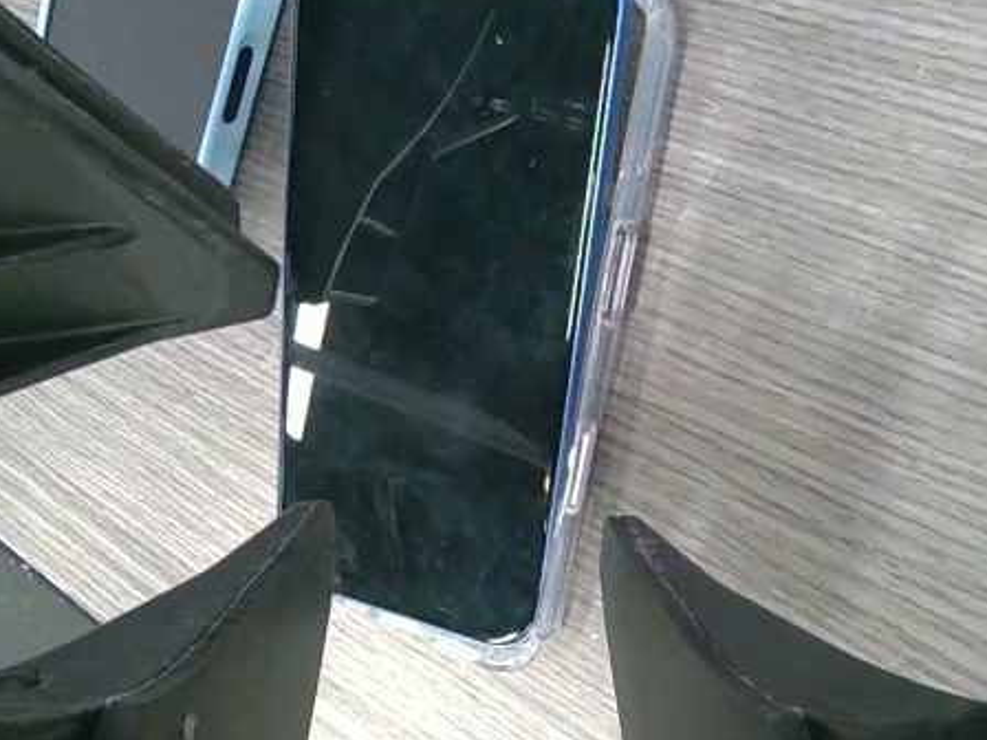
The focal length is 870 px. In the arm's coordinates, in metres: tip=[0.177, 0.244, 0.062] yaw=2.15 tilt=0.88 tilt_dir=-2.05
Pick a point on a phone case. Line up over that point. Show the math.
Phone case: at (644, 124)
Where the gripper would land: (554, 496)
Error right in the picture ≈ 0.017 m
Error up in the picture ≈ 0.074 m
Picture right, in the arm's axes = (cos(yaw), sin(yaw)) = (cos(2.15), sin(2.15)) = (-0.547, 0.837)
Picture up, in the arm's axes = (-sin(yaw), cos(yaw)) = (-0.837, -0.547)
Move = error right * picture right + error up * picture up = 0.017 * (-0.547, 0.837) + 0.074 * (-0.837, -0.547) = (-0.071, -0.026) m
New position = tip + move = (0.177, 0.244) + (-0.071, -0.026) = (0.106, 0.218) m
Length of the move = sqrt((-0.071)^2 + (-0.026)^2) = 0.076 m
Lined up before the move (within 0.02 m)? 0.076 >= 0.02, so no
